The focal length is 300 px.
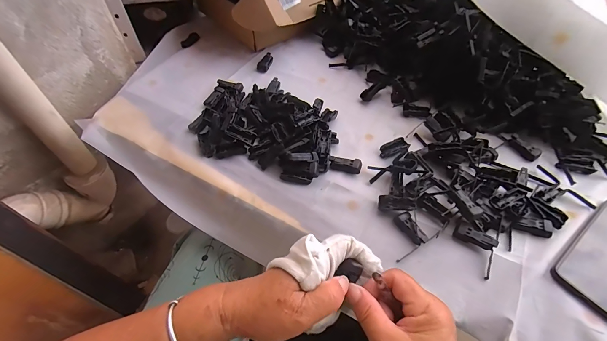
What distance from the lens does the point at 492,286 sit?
0.348 meters

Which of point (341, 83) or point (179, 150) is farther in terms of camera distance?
point (341, 83)

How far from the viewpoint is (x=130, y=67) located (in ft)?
2.139

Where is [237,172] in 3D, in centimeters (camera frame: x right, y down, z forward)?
(-10.1, 0.4, 45.4)

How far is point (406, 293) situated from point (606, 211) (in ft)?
1.197

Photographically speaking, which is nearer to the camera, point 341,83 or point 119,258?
point 341,83

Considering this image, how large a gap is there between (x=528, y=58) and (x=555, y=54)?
2.55 inches

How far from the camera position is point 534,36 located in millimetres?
423

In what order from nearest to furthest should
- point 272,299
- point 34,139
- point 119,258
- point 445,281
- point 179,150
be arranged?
point 272,299
point 445,281
point 179,150
point 34,139
point 119,258

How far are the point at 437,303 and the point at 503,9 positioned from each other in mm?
411

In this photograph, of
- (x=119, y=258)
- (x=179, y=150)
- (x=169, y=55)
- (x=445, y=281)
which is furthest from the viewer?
(x=119, y=258)

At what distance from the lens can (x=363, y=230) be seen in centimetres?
39.4

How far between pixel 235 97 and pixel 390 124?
273 mm

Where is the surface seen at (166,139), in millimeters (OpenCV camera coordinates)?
(-223, -50, 487)

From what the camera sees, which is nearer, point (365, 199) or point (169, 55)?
point (365, 199)

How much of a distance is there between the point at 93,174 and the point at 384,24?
0.653m

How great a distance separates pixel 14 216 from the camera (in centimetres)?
50.4

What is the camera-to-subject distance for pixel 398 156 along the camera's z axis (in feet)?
1.512

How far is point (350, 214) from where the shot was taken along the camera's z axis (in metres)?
0.408

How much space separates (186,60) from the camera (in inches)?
23.83

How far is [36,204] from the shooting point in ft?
1.837

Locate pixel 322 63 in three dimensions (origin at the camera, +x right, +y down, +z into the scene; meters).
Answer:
(0.039, -0.220, 0.615)

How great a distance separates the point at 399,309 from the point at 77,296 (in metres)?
0.634
